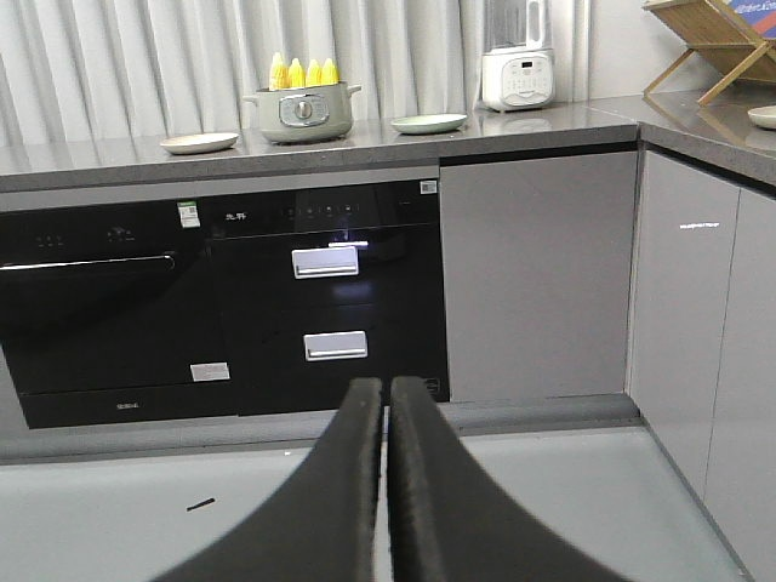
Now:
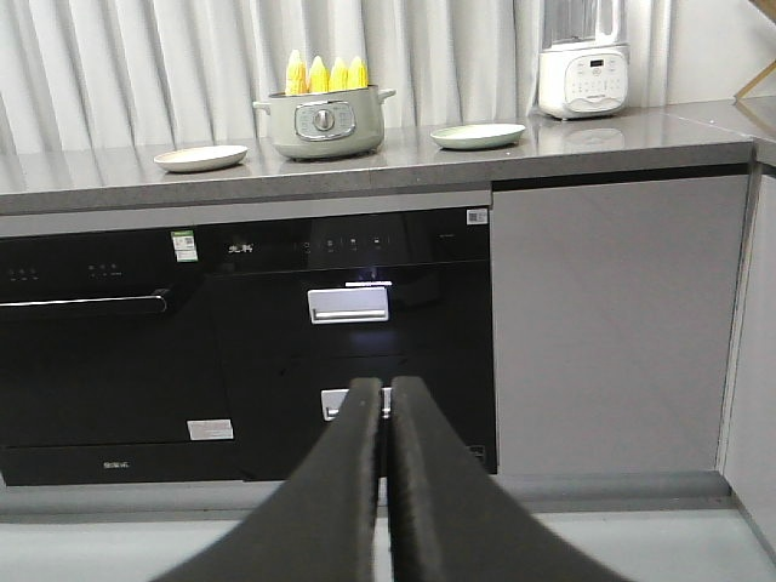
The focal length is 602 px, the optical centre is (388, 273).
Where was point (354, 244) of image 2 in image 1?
[330, 211]
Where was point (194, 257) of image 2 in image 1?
[197, 224]
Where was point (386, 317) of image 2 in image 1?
[356, 271]
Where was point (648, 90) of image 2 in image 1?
[572, 87]
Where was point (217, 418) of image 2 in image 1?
[216, 362]
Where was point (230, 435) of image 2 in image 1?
[227, 376]
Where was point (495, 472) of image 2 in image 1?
[447, 400]
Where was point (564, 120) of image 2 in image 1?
[502, 112]
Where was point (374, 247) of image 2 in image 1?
[346, 214]
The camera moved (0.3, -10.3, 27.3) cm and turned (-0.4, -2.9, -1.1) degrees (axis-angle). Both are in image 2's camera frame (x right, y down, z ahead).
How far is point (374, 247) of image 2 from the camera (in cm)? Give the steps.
Same point in image 1: (346, 214)
Lens distortion: small
Corrected for the turn = (346, 214) rotated by (0.4, 2.9, 1.1) degrees = (378, 209)
Parallax in y = 209 - 247 = -38 px
Pixels from centre = 209 - 273 = -64 px
Depth = (focal length × move down - pixels from centre × move ahead) / parallax = (602 × (-10.3) - (-64) × 27.3) / (-38) = (-6200.6 - (-1747.2)) / (-38) = -4453.4 / (-38) = 117.2 cm
